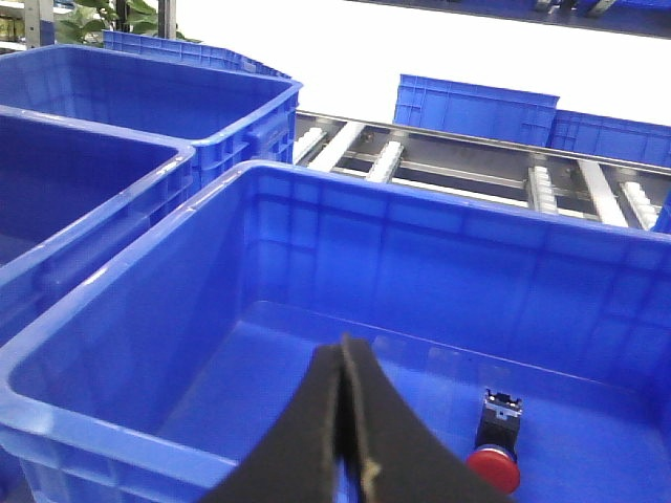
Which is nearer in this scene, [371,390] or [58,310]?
[371,390]

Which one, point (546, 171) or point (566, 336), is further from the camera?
point (546, 171)

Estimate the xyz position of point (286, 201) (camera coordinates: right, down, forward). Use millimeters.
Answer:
(-49, -36, 470)

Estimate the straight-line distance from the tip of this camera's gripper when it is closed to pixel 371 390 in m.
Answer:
0.028

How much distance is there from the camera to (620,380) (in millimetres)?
457

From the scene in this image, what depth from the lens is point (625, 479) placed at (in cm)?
38.3

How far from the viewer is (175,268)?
36.4 cm

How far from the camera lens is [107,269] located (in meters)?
0.306

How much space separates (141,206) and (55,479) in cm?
21.6

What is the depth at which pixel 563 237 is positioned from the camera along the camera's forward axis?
414 millimetres

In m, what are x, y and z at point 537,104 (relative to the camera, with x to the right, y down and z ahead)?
(0.400, -0.276, 1.048)

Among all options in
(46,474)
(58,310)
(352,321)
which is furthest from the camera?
(352,321)

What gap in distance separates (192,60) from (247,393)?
71.7 centimetres

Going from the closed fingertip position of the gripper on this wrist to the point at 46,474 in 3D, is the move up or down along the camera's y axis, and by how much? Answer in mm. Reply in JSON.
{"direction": "down", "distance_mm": 73}

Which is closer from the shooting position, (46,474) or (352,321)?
(46,474)

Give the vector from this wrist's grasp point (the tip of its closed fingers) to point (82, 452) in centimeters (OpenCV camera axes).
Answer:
(-10.9, 5.7, 10.1)

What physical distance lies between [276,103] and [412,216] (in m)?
0.270

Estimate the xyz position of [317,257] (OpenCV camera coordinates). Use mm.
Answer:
(-21, 16, 488)

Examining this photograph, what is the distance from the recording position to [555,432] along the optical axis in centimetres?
41.5

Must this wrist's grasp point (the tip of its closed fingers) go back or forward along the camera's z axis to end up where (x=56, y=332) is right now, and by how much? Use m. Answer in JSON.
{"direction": "forward", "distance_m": 0.143}

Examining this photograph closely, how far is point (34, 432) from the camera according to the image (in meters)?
0.210

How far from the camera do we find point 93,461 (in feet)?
0.720

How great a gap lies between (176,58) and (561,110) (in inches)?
32.45

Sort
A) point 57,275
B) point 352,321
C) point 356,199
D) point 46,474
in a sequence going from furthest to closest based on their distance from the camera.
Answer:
point 352,321 > point 356,199 > point 57,275 > point 46,474

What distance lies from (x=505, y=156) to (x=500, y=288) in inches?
21.91

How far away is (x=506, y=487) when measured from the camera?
1.174 feet

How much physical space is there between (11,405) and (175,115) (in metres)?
0.615
